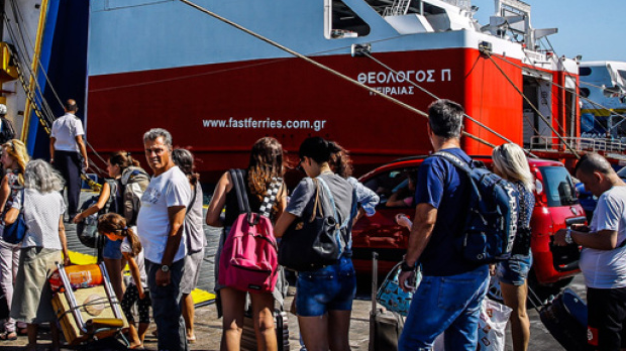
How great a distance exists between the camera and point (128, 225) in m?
5.30

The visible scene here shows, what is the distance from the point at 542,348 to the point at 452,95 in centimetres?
903

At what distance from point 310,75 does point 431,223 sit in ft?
40.1

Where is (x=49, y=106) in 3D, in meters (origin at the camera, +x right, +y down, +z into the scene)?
(-4.46, -1.17, 11.35)

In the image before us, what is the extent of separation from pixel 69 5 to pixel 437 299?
970cm

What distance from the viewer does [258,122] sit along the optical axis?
16.1 metres

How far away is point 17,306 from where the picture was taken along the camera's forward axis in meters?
4.75

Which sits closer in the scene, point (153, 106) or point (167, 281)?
point (167, 281)

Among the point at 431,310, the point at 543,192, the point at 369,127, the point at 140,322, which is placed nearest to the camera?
the point at 431,310

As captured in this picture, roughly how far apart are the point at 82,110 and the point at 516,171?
8.50 metres

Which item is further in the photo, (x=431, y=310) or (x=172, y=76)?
(x=172, y=76)

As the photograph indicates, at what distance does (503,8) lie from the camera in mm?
17245

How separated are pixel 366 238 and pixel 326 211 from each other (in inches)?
146

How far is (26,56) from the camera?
11.4 meters

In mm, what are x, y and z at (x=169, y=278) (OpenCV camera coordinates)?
(-866, 620, 4131)

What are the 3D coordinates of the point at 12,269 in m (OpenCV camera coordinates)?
(-2.32, 0.73, 5.21)

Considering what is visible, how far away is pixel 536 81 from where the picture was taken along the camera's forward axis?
16.2m

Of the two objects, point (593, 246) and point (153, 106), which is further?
point (153, 106)

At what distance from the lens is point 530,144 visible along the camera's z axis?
623 inches

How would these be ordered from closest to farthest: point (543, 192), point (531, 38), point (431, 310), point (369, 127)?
1. point (431, 310)
2. point (543, 192)
3. point (369, 127)
4. point (531, 38)

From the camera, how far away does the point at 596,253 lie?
3.75 metres

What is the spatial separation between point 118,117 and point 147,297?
1429 cm

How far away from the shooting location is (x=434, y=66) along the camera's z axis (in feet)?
46.5
